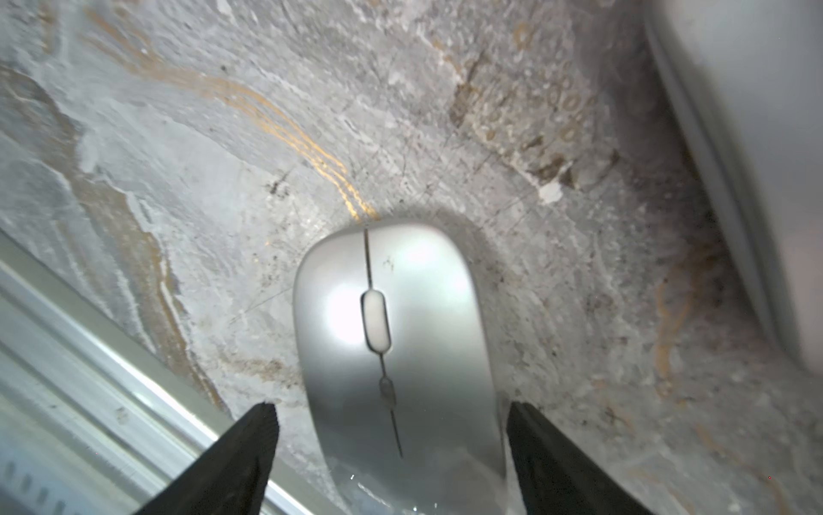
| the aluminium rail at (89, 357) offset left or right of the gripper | 14.2 centimetres left. |
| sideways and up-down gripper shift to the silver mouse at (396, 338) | 0.0 centimetres left, 3.0 centimetres up. |
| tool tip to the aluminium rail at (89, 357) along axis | 3.5 centimetres. |
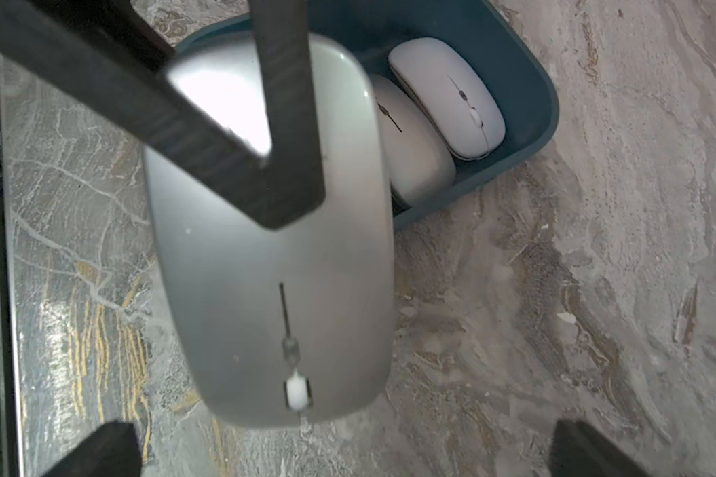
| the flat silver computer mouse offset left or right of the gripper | 1.9 centimetres left. |
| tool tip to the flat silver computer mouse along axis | 2.6 centimetres. |
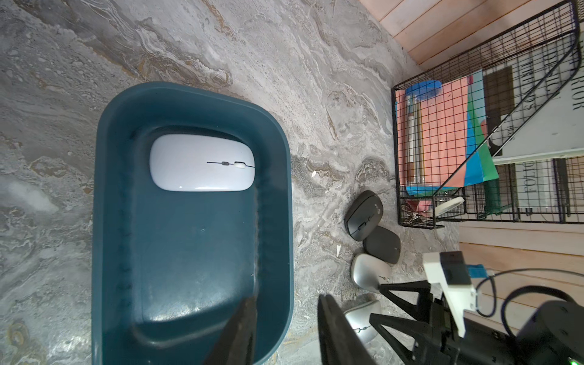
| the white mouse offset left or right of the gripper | 8.9 centimetres left. |
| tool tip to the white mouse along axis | 14.3 centimetres. |
